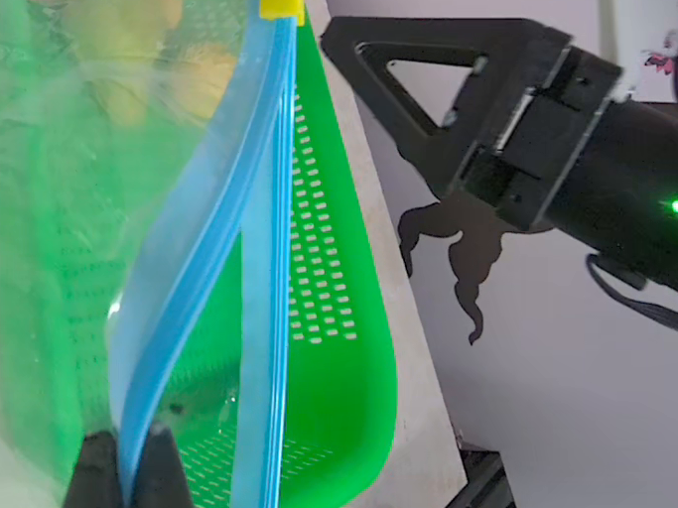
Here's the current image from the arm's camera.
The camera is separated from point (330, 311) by 0.48 m.
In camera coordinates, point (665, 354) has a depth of 0.73 m.
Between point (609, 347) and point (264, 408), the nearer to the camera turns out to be point (264, 408).
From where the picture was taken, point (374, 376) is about 0.47 m away.
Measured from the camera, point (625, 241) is 0.30 m away.
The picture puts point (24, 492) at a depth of 0.34 m.
